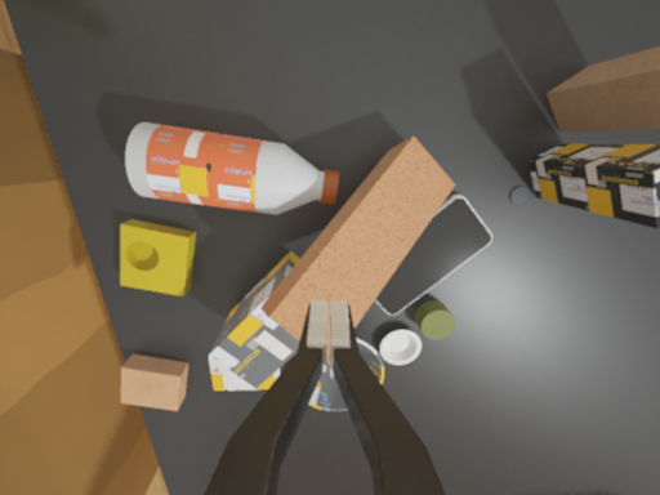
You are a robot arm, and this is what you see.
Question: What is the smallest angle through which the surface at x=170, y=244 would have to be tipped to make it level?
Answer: 0°.

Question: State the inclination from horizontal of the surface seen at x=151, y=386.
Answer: 0°.

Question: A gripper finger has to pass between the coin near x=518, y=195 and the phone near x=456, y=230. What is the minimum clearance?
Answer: 3.6cm.

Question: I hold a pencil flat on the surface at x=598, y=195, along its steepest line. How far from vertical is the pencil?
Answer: 0°.

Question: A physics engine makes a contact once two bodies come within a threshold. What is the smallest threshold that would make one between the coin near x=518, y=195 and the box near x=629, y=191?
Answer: 0.7cm.

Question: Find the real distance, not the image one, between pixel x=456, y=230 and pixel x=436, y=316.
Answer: 9.9cm.

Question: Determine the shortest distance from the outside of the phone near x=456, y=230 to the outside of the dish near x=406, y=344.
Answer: 1.9cm.

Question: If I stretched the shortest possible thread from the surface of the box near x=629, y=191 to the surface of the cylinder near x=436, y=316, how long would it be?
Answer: 15.1cm.

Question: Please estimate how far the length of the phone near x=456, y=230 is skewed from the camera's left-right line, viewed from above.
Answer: 42°.

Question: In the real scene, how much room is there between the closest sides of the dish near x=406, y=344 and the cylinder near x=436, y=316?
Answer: 0.8cm.

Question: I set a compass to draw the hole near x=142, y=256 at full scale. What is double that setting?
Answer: 3.2cm.

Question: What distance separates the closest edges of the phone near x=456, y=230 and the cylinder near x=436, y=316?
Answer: 1.4cm.

